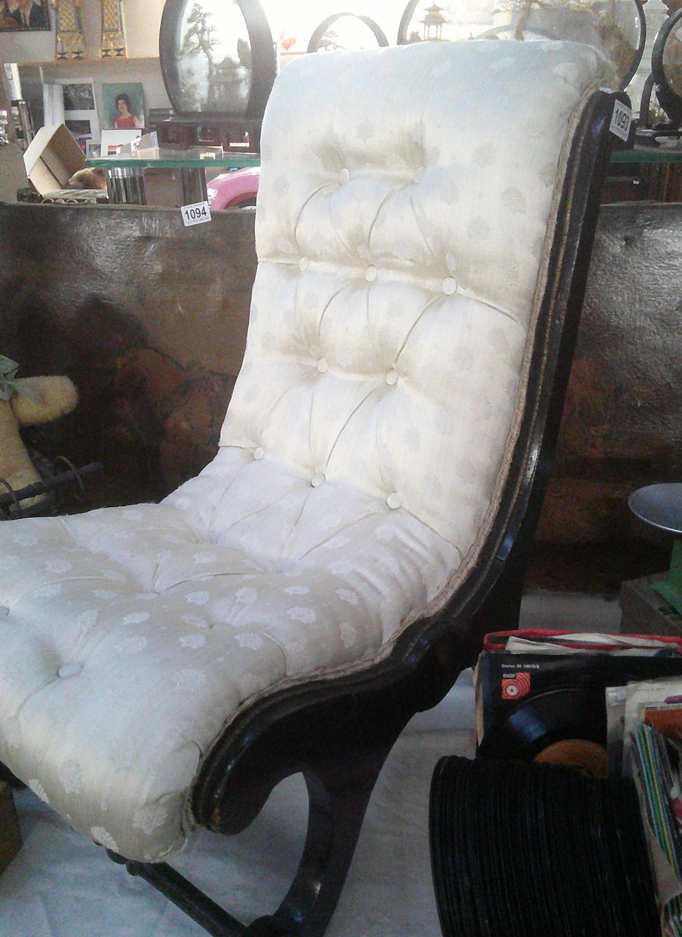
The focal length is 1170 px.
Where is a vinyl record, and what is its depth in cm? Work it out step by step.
Location: (547, 723)
Edges: (479, 746), (603, 705)
Span in the image = sqrt((603 - 479)^2 + (746 - 705)^2) = 131 px
True span: about 14.4 cm
Distance = focal length * true span / span in the image = 1170 * 14.4 / 131 = 128.6 cm
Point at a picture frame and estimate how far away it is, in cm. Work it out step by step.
Location: (81, 110)
Edges: (72, 79), (83, 148)
Span in the image = sqrt((83 - 72)^2 + (148 - 79)^2) = 70 px
True span: about 16.3 cm
Distance = focal length * true span / span in the image = 1170 * 16.3 / 70 = 272.4 cm
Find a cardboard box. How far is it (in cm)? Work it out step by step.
Location: (53, 158)
Edges: (42, 194), (63, 124)
Span in the image = sqrt((63 - 42)^2 + (194 - 124)^2) = 73 px
True span: about 13.3 cm
Distance = focal length * true span / span in the image = 1170 * 13.3 / 73 = 213.2 cm
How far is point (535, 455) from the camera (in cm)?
129.3
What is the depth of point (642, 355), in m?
1.621
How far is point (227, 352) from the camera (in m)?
1.802
